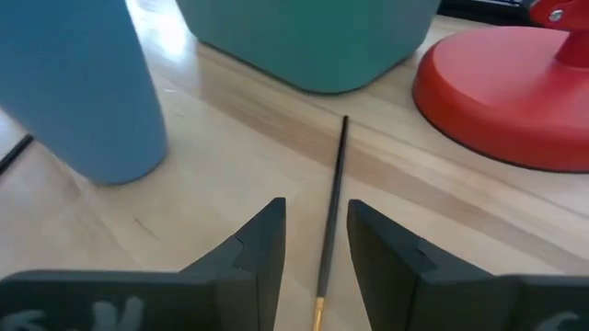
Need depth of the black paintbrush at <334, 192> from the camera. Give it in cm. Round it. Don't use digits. Seventeen centimetres
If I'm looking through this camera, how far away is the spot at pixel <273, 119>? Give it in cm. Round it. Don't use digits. Twenty-three centimetres
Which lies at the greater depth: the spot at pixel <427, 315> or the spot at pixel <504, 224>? The spot at pixel <504, 224>
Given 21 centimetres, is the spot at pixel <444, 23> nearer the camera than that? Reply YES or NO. NO
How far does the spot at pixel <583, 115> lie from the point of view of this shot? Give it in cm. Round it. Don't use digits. Sixteen centimetres
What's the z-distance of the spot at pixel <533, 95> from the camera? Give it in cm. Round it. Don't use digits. Eighteen centimetres
